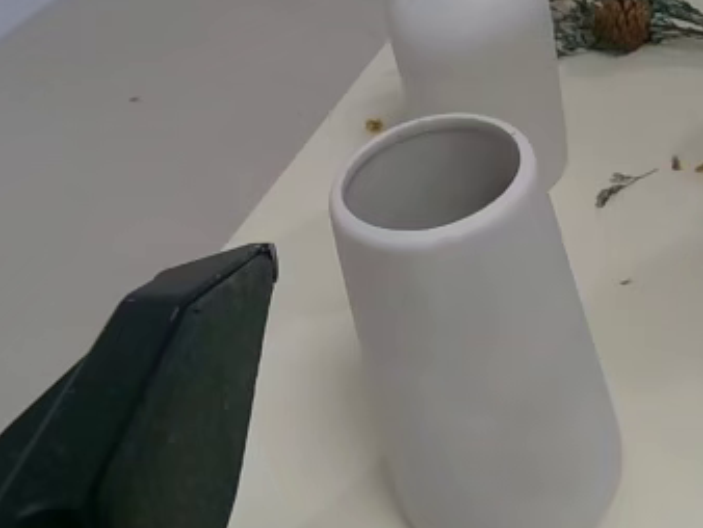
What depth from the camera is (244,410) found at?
0.305 feet

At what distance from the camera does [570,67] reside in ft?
1.592

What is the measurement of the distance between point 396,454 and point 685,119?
10.40 inches

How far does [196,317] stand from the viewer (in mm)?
82

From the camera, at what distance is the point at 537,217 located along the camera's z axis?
8.02 inches

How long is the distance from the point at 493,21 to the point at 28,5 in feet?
1.955

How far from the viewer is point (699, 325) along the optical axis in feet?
1.040

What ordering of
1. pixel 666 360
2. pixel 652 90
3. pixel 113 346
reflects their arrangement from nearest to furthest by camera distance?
pixel 113 346 < pixel 666 360 < pixel 652 90

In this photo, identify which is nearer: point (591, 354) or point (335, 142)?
point (591, 354)

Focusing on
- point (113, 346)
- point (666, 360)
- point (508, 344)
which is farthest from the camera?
point (666, 360)

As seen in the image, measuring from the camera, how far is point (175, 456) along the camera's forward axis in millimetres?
75

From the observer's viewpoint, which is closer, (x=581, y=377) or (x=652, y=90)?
(x=581, y=377)

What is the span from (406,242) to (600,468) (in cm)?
11.7

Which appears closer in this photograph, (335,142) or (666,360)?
(666,360)

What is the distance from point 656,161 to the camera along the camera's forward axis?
1.311 feet

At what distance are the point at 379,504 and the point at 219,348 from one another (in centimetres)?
23.3

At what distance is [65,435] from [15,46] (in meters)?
0.769

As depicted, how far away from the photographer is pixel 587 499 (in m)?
0.261

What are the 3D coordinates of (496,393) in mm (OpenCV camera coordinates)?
(40, 35, 223)

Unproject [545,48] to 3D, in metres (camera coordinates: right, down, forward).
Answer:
(0.091, -0.101, 0.370)

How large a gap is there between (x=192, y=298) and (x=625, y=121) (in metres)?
0.392

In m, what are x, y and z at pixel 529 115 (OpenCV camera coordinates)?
(0.084, -0.070, 0.377)

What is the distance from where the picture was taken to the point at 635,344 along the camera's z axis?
12.64 inches
